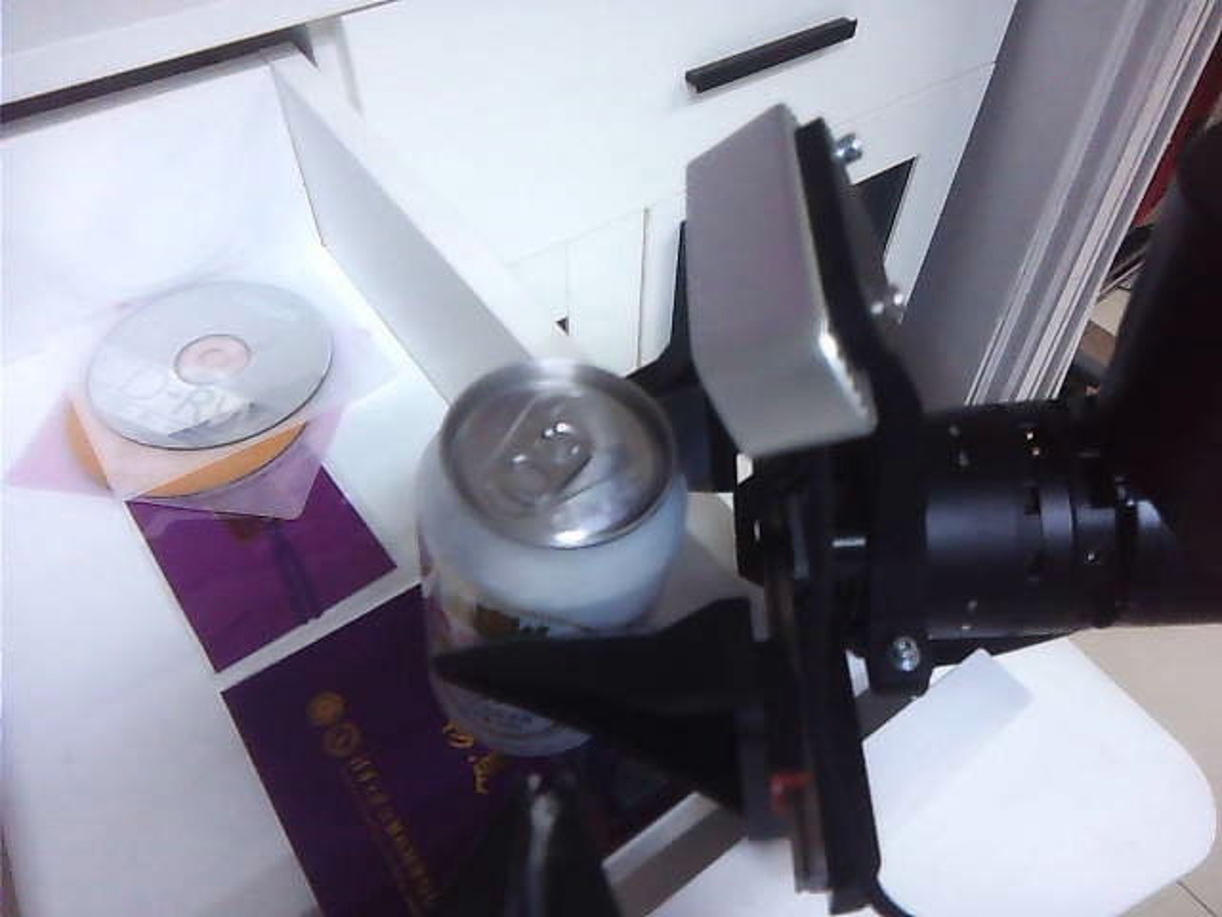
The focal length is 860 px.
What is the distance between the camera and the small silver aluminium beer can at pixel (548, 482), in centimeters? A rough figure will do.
19 centimeters
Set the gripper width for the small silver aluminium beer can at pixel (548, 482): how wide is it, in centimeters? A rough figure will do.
6 centimeters
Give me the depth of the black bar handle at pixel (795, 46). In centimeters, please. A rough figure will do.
62 centimeters
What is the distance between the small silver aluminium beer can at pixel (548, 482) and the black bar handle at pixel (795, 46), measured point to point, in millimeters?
542 millimeters
